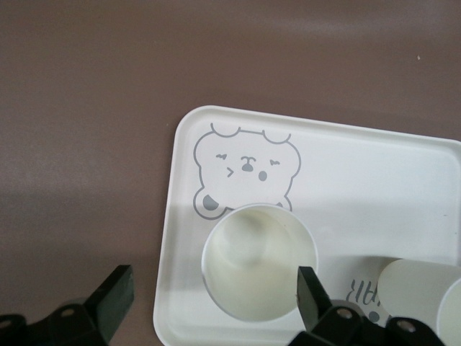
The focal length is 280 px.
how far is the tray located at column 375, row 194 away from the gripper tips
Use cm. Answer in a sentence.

That's about 20cm.

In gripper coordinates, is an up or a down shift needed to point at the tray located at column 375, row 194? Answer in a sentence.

It's up.

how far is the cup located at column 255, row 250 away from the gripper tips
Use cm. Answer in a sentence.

That's about 10cm.

